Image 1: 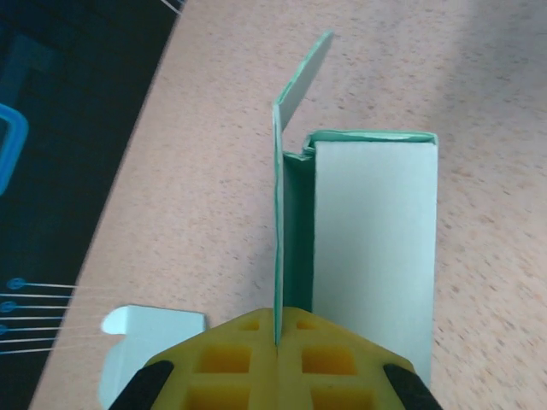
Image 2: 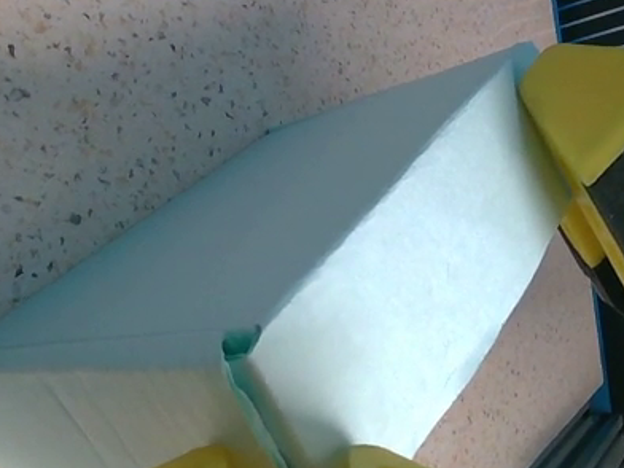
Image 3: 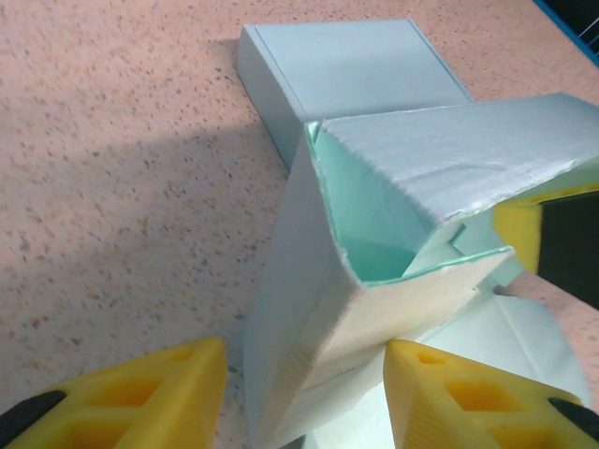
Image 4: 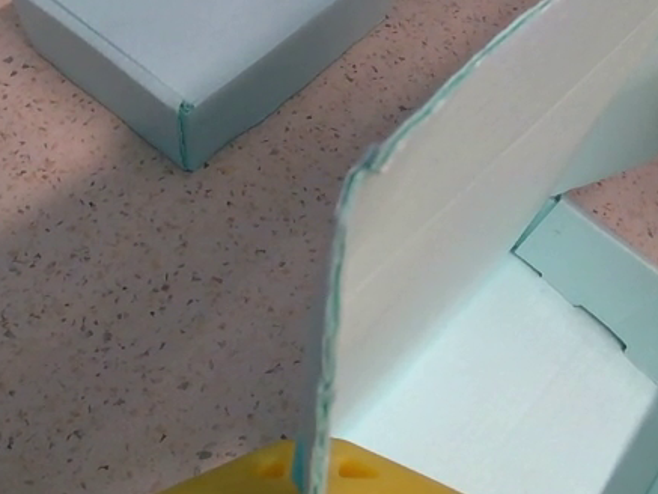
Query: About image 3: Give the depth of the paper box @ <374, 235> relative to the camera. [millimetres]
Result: 74
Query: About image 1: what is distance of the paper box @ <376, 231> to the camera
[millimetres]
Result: 102
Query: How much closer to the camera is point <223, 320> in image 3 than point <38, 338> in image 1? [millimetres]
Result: 346
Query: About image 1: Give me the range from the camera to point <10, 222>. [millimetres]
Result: 470
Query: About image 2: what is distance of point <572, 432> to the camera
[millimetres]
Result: 509
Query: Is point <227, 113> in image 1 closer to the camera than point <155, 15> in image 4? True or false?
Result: false
